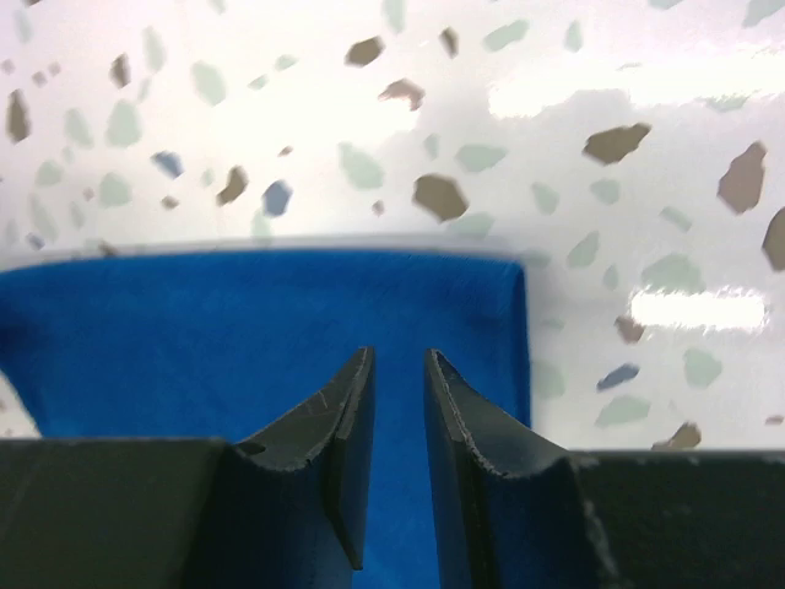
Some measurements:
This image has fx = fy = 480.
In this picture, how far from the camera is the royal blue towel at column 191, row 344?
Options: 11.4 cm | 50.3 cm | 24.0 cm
24.0 cm
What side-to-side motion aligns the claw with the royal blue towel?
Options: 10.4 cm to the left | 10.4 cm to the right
10.4 cm to the left
